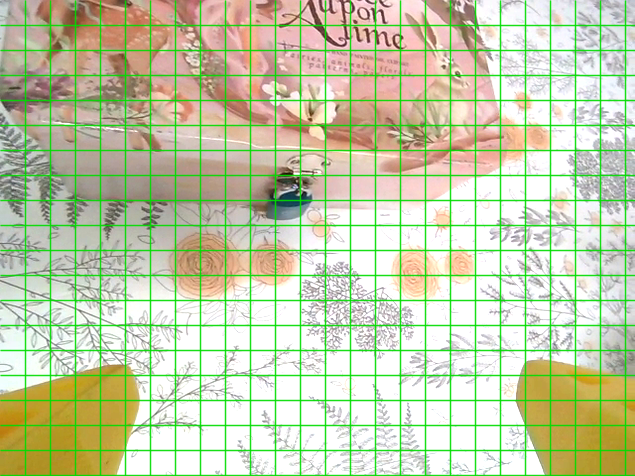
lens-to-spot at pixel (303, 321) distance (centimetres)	24.3
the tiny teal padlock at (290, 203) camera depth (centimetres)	21.7
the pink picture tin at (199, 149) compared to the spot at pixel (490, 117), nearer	pink picture tin at (199, 149)
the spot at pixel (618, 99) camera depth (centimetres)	43.9
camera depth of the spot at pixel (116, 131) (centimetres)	15.0
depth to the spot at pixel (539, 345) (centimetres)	30.4
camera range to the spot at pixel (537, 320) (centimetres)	31.0
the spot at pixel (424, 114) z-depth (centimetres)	20.9
